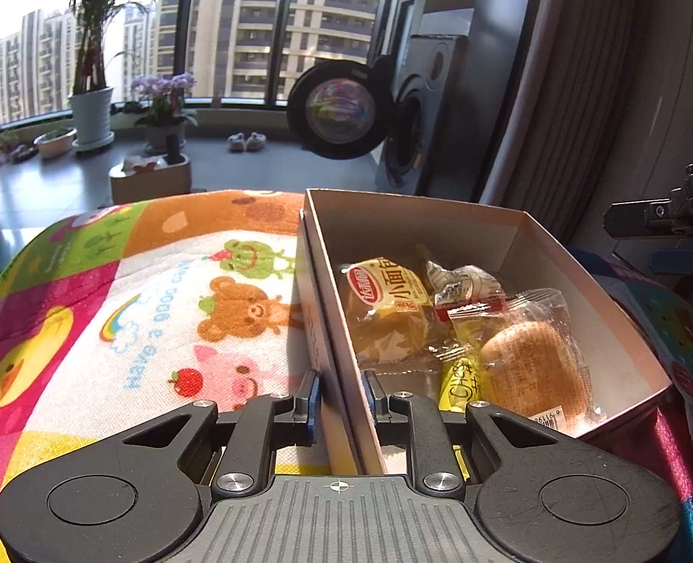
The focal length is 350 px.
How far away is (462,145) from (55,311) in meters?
1.025

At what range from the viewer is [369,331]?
19.1cm

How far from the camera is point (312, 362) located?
0.191 meters

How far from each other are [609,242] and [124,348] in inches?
36.25

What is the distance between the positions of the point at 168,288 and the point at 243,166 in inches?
68.18

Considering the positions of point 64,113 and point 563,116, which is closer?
point 563,116

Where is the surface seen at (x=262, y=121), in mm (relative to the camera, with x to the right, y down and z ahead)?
(-567, -1104, 2186)

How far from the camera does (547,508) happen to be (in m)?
0.046

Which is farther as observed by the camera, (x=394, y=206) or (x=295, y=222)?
(x=295, y=222)

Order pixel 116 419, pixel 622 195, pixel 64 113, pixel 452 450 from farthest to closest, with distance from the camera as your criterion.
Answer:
1. pixel 64 113
2. pixel 622 195
3. pixel 116 419
4. pixel 452 450

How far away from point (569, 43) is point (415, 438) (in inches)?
33.94

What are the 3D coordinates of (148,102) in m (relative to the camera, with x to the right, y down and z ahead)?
(-1.336, -1.239, 1.892)

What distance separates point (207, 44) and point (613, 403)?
2.675 metres

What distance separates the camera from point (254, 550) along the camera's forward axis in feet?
0.132

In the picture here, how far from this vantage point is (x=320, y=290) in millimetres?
164

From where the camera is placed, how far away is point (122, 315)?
0.668 feet

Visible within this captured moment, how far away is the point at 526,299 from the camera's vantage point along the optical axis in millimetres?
197

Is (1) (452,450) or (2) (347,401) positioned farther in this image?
(2) (347,401)

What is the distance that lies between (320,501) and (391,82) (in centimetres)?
197.7

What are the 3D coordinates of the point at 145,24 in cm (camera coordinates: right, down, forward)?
(-137.2, -180.3, 162.7)

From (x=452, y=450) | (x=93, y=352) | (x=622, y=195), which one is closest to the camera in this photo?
(x=452, y=450)

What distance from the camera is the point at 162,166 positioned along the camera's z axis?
823 millimetres

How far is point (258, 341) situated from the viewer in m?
0.202
